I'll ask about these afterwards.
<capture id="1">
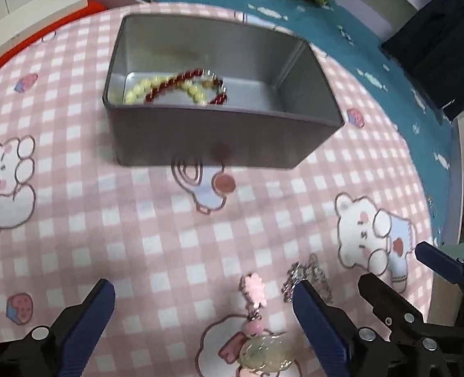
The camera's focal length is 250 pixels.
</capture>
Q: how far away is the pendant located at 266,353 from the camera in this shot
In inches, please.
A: 5.6 inches.
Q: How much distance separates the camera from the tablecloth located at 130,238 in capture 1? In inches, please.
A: 5.9 inches.
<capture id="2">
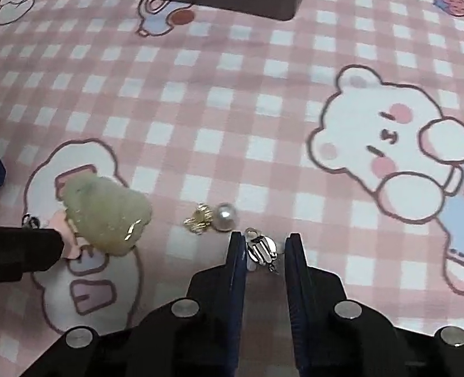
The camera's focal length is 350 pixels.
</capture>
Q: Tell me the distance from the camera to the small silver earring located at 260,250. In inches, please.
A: 5.3 inches.
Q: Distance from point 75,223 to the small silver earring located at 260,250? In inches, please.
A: 3.2 inches.
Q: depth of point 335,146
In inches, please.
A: 6.0 inches.
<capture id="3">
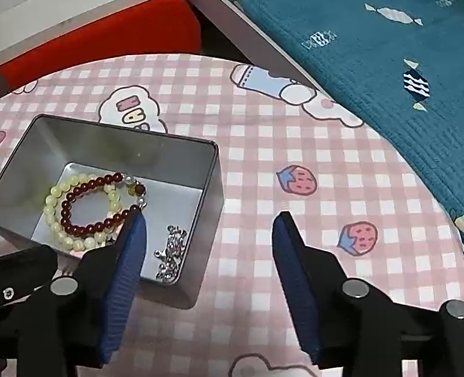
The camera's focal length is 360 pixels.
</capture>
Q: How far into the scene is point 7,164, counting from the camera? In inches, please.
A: 8.5 inches.
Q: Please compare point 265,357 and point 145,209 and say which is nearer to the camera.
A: Point 265,357.
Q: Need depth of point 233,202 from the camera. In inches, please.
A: 10.8 inches.
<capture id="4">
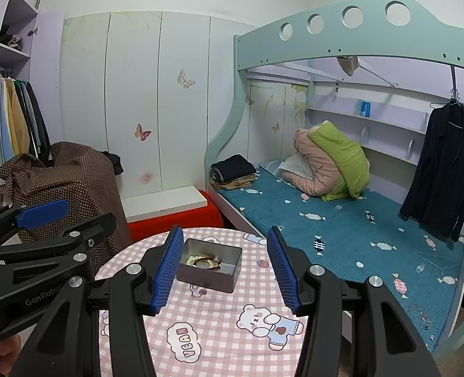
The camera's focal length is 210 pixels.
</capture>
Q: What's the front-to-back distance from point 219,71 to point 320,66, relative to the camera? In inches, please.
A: 9.8 inches.
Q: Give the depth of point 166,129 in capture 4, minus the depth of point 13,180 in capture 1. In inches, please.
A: 52.5 inches.
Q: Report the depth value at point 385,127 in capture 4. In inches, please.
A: 51.6 inches.
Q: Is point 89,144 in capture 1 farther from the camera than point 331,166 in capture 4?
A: No.
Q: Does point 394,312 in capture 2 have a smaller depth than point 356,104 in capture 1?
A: Yes.
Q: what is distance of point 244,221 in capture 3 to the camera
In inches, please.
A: 10.5 inches.
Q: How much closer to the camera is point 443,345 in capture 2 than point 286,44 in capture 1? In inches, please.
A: 4.8 inches.
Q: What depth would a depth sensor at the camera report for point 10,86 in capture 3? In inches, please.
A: 37.1 inches.
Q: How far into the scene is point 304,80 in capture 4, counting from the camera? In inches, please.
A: 72.4 inches.
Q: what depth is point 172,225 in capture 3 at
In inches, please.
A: 10.4 inches.
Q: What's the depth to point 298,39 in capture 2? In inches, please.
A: 7.0 inches.
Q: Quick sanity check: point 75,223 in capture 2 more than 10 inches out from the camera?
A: No.
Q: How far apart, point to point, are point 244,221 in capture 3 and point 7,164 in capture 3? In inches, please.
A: 6.9 inches.
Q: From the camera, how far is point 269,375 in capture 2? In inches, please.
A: 4.7 inches.
